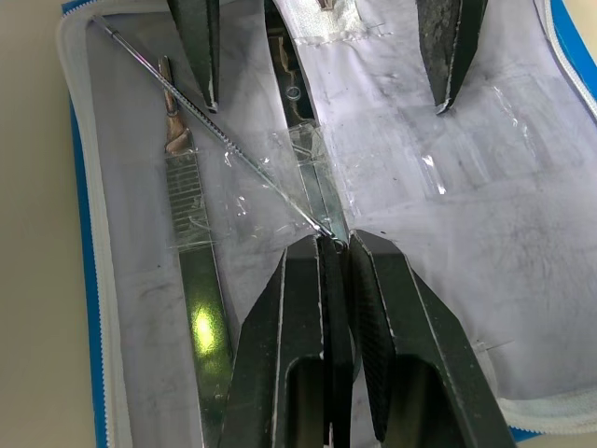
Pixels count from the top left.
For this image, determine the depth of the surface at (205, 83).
The surface at (205, 83) sits about 11.3 cm away.
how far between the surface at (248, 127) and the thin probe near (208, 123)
~1.4 cm
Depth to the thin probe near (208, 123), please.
Depth: 12.5 cm.
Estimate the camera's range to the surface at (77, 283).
Around 10.9 cm.
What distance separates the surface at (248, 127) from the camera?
About 12.6 cm from the camera.
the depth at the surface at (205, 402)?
Looks like 9.8 cm.
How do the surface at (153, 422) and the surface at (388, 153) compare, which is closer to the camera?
The surface at (153, 422) sits closer.
